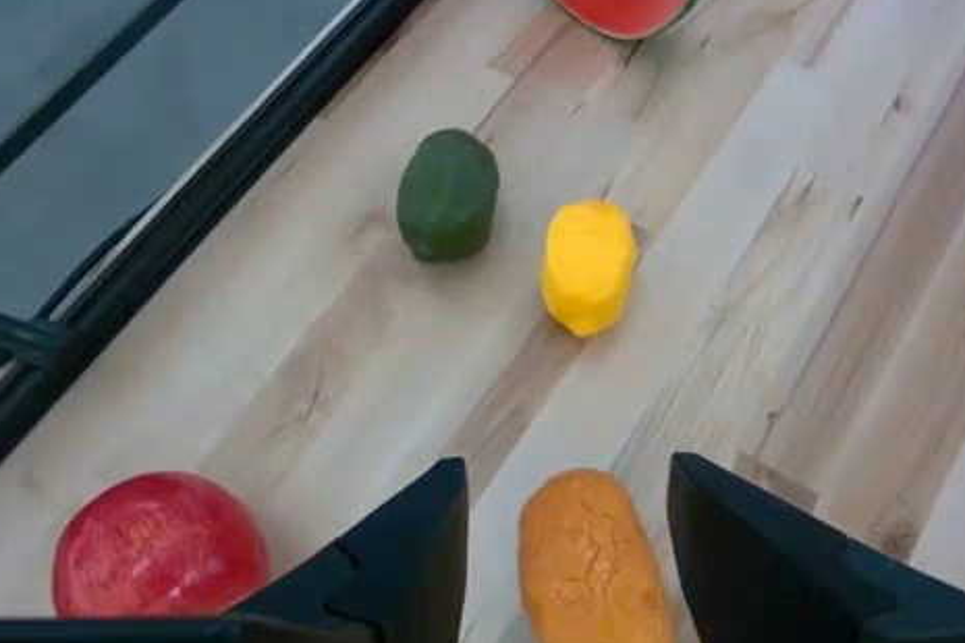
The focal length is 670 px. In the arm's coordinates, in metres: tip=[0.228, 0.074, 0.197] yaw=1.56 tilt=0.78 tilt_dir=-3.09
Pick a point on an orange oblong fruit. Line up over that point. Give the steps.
Orange oblong fruit: at (592, 583)
Where the gripper would land: (562, 595)
Gap right in the image ~ 0.011 m
Gap up in the image ~ 0.004 m
Image right, in the arm's axes = (cos(yaw), sin(yaw)) = (cos(1.56), sin(1.56)) = (0.011, 1.000)
Image up, in the arm's axes = (-sin(yaw), cos(yaw)) = (-1.000, 0.011)
Move = gap right * image right + gap up * image up = 0.011 * (0.011, 1.000) + 0.004 * (-1.000, 0.011) = (-0.004, 0.011) m
Goal = tip + move = (0.228, 0.074) + (-0.004, 0.011) = (0.224, 0.085) m
Distance to move = sqrt((-0.004)**2 + 0.011**2) = 0.012 m
Lined up already (within 0.02 m)? 0.012 < 0.02, so yes
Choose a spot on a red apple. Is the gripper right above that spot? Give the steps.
Red apple: at (158, 550)
Where the gripper would land: (562, 595)
Gap right in the image ~ -0.155 m
Gap up in the image ~ 0.016 m
Image right, in the arm's axes = (cos(yaw), sin(yaw)) = (cos(1.56), sin(1.56)) = (0.011, 1.000)
Image up, in the arm's axes = (-sin(yaw), cos(yaw)) = (-1.000, 0.011)
Move = gap right * image right + gap up * image up = -0.155 * (0.011, 1.000) + 0.016 * (-1.000, 0.011) = (-0.018, -0.155) m
Goal = tip + move = (0.228, 0.074) + (-0.018, -0.155) = (0.210, -0.081) m
Distance to move = sqrt((-0.018)**2 + (-0.155)**2) = 0.156 m
Lined up (within 0.02 m)? 0.156 >= 0.02, so no
